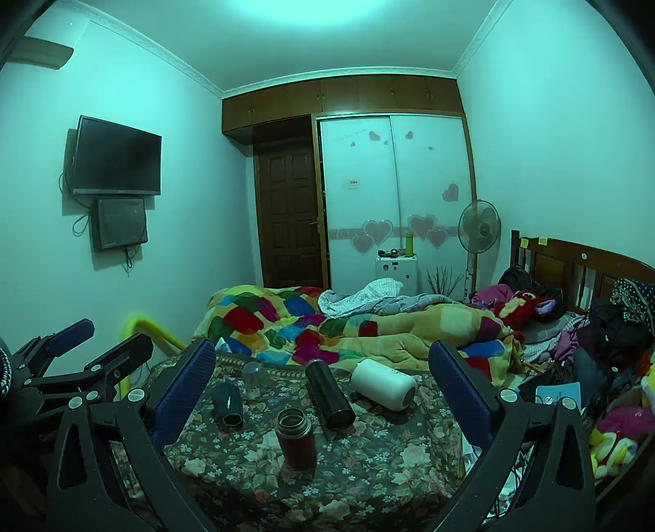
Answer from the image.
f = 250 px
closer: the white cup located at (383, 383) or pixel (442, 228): white cup located at (383, 383)
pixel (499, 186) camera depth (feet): 5
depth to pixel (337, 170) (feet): 7
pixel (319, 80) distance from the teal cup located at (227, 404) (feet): 9
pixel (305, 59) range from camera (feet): 6
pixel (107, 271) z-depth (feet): 3
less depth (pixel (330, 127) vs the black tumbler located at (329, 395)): black tumbler located at (329, 395)
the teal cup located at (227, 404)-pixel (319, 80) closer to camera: teal cup located at (227, 404)
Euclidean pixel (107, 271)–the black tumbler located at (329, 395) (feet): 4
